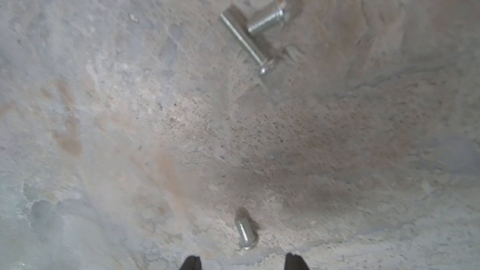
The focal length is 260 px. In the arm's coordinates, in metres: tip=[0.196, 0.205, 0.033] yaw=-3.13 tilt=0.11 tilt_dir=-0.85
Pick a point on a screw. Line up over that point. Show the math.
Screw: at (231, 17)
Going straight down, the gripper lands at: (247, 224)
Gap right in the image: about -0.006 m
Gap up in the image: about 0.078 m
Image right, in the arm's axes = (cos(yaw), sin(yaw)) = (cos(-3.13), sin(-3.13)) = (-1.000, -0.012)
Image up, in the arm's axes = (-sin(yaw), cos(yaw)) = (0.012, -1.000)
Move = gap right * image right + gap up * image up = -0.006 * (-1.000, -0.012) + 0.078 * (0.012, -1.000) = (0.007, -0.078) m
New position = tip + move = (0.196, 0.205) + (0.007, -0.078) = (0.203, 0.127) m
Length of the move = sqrt(0.007^2 + (-0.078)^2) = 0.078 m
Lined up before moving (within 0.02 m)? 0.078 >= 0.02, so no
